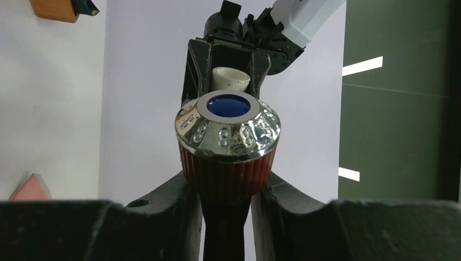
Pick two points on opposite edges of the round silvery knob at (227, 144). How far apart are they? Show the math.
Actual span ≈ 4.4 cm
Edge pixels: (227, 90), (227, 204)
Span in pixels = 204 - 90 = 114 px
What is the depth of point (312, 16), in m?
0.30
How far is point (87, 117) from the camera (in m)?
0.58
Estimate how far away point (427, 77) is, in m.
1.35
